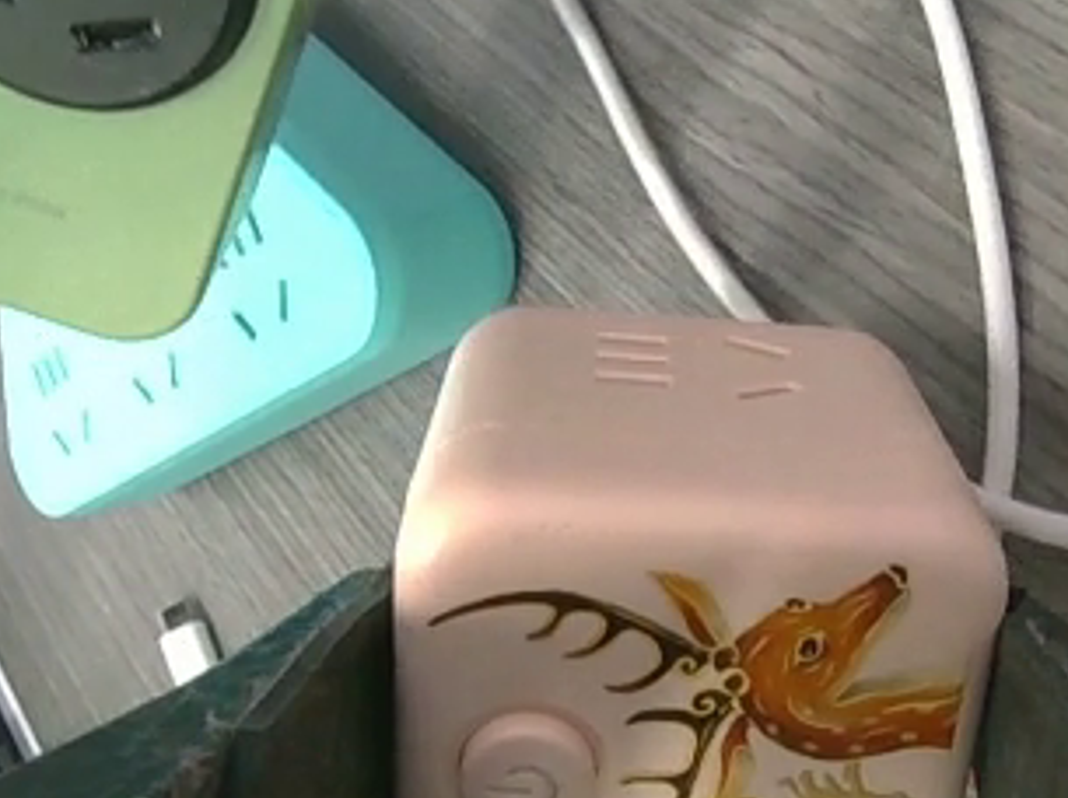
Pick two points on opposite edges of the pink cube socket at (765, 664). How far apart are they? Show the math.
Real size: about 5.2 cm
Edges: (394, 637), (985, 680)
Size in pixels = sqrt((985 - 394)^2 + (680 - 637)^2) = 593 px
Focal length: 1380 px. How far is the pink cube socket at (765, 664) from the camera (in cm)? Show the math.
Depth = focal length * real size / size in pixels = 1380 * 5.2 / 593 = 12.1 cm
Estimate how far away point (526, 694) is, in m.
0.12
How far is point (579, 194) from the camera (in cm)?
22.5
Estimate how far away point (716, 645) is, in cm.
11.9
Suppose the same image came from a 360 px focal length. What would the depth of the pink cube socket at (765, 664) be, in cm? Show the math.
Depth = focal length * real size / size in pixels = 360 * 5.2 / 593 = 3.2 cm
